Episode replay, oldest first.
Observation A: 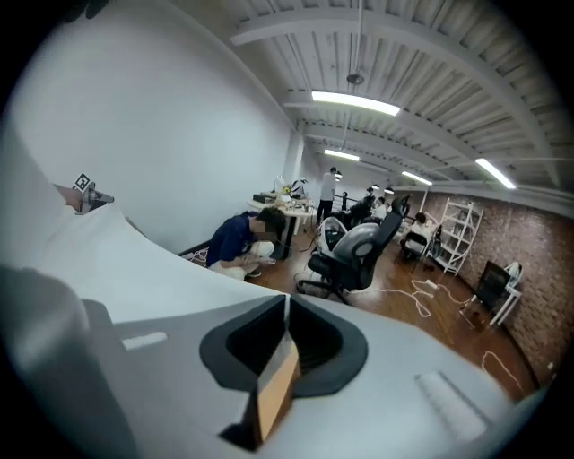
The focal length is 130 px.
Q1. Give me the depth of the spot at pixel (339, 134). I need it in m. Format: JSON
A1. {"answer_m": 3.29}

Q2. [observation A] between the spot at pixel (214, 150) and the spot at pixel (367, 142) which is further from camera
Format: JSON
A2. {"answer": "spot at pixel (367, 142)"}

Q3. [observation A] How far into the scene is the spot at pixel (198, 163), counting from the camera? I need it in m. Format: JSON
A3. {"answer_m": 1.32}

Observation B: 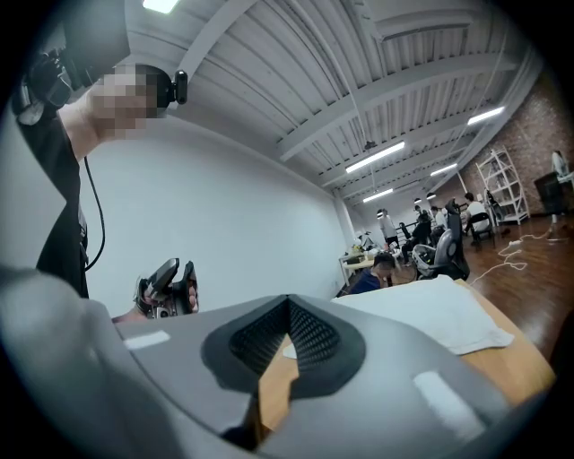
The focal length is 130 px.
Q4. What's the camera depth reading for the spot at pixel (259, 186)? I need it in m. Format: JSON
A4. {"answer_m": 1.76}

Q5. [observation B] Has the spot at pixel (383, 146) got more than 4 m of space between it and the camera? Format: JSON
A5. {"answer": false}

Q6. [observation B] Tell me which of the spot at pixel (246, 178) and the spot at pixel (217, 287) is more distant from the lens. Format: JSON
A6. {"answer": "spot at pixel (246, 178)"}

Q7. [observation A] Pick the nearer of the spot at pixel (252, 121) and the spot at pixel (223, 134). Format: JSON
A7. {"answer": "spot at pixel (223, 134)"}

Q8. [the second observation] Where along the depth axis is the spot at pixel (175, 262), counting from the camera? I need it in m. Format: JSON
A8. {"answer_m": 0.20}

